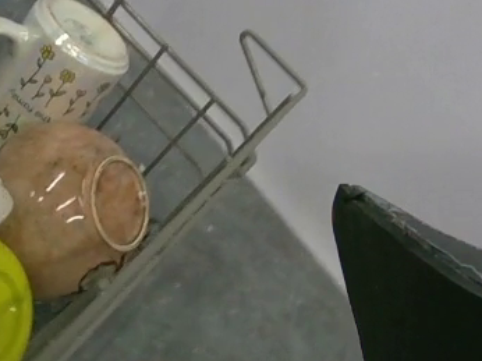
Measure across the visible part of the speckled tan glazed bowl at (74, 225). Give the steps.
Real size: about 10.7 cm
Edges: (22, 130), (107, 264)
Apparent size = sqrt((107 - 22)^2 + (264 - 130)^2) = 159 px
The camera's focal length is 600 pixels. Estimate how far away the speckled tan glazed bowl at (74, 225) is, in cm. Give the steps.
Depth = focal length * real size / apparent size = 600 * 10.7 / 159 = 40.4 cm
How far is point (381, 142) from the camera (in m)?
0.688
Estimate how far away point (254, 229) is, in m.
0.695
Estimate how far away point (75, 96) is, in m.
0.450
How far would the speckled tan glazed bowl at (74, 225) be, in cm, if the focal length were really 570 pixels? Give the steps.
Depth = focal length * real size / apparent size = 570 * 10.7 / 159 = 38.4 cm
